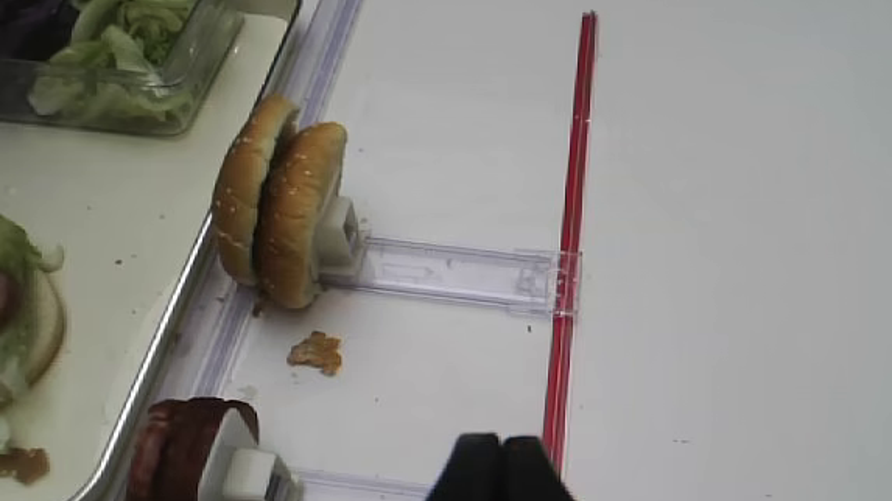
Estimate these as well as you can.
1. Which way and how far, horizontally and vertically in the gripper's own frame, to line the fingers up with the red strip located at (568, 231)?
Right: 0.032 meters and down: 0.035 meters
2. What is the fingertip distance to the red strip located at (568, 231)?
About 0.225 meters
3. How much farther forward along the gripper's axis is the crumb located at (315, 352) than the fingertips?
About 0.166 meters
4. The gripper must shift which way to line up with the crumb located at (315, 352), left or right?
Left
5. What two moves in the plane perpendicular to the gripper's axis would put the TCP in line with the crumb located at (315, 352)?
Left: 0.073 meters and down: 0.067 meters
